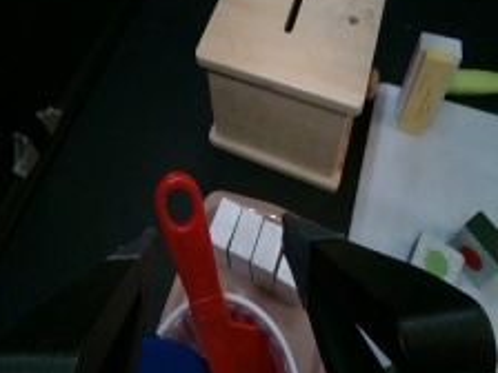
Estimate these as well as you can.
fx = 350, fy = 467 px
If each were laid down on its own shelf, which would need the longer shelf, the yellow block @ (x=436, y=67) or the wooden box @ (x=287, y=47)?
the wooden box
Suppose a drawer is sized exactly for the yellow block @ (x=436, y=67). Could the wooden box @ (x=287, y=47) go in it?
no
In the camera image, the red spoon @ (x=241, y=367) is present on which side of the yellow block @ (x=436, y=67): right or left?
left
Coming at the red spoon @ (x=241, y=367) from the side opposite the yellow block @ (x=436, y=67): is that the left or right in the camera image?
left
